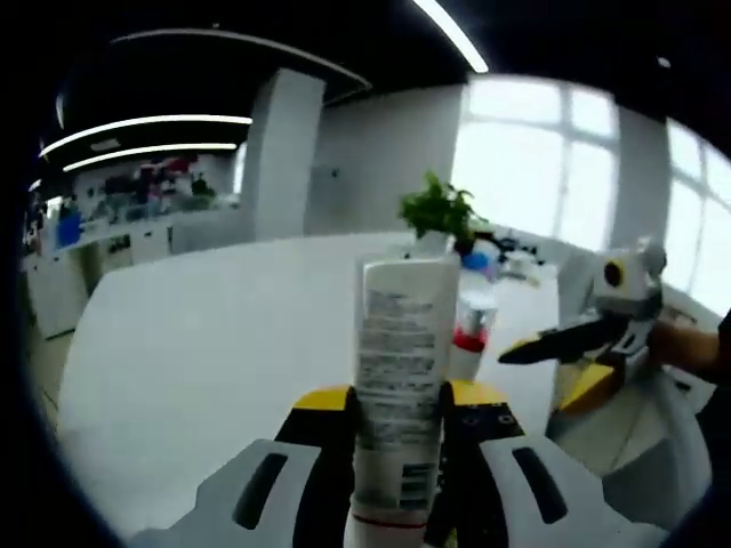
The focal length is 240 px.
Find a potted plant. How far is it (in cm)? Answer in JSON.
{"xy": [438, 211], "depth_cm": 97.4}
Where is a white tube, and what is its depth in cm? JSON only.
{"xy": [409, 293], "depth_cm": 9.8}
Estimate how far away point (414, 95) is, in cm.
216.4
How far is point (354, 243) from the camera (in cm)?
114.4
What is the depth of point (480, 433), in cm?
6.3
